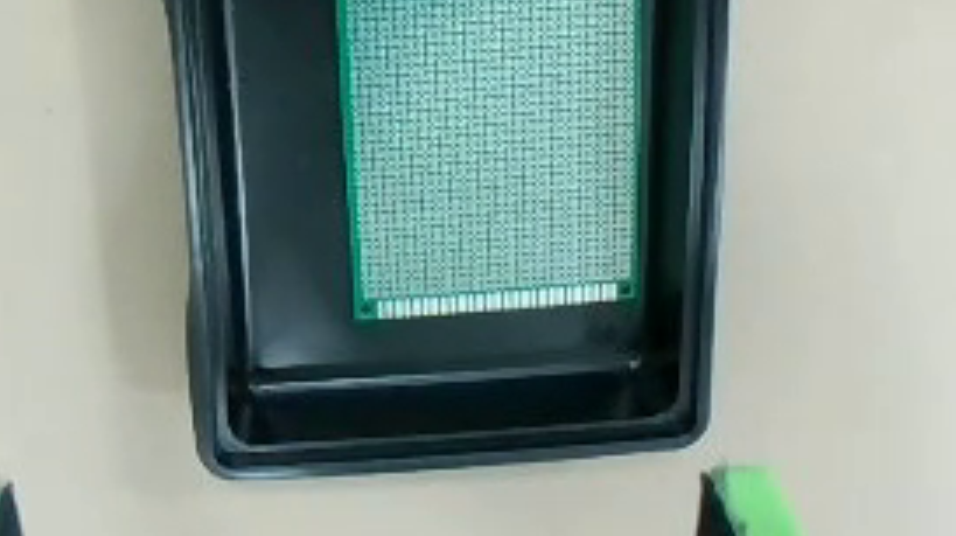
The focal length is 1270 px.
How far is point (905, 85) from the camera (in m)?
0.340
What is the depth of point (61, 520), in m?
0.361
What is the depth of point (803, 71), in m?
0.337
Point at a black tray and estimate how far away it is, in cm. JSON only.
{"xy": [309, 383], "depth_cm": 34.7}
